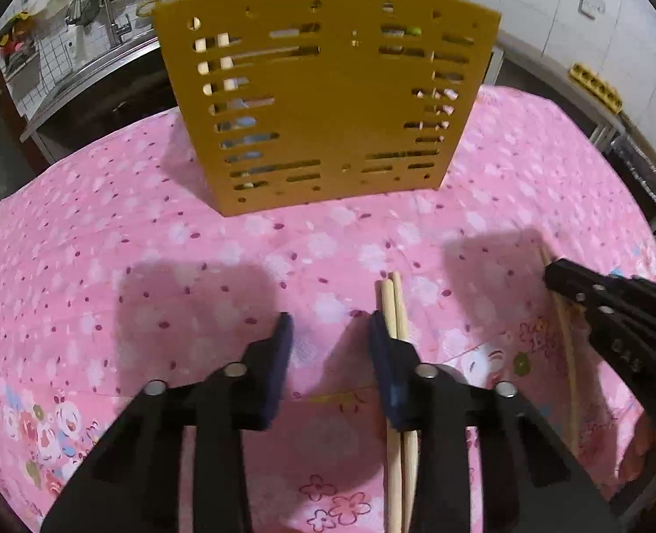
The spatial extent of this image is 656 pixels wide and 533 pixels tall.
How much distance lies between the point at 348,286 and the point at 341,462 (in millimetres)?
88

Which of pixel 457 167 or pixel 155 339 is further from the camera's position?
pixel 457 167

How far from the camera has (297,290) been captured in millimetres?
137

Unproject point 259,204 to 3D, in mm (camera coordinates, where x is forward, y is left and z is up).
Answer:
(157, 41, 37)

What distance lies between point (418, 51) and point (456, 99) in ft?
0.125

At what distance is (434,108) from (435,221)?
0.070 metres

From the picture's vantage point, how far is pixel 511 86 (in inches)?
28.17

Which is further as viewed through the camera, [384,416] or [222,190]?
[222,190]

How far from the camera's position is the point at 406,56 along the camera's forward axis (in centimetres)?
8.8

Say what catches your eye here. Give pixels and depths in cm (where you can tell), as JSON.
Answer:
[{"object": "tap", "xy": [111, 23]}, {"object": "yellow slotted utensil holder", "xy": [325, 101], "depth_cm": 10.5}]

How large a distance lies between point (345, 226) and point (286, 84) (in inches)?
3.39

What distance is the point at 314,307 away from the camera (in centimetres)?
13.3

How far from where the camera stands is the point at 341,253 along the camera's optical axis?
0.482ft

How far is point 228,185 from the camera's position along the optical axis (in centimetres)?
13.9

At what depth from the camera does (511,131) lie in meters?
0.224

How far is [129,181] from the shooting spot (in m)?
0.173

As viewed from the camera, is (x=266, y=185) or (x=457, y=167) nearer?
(x=266, y=185)

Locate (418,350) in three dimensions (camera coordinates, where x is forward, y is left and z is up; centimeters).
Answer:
(12.3, -4.4, -4.1)
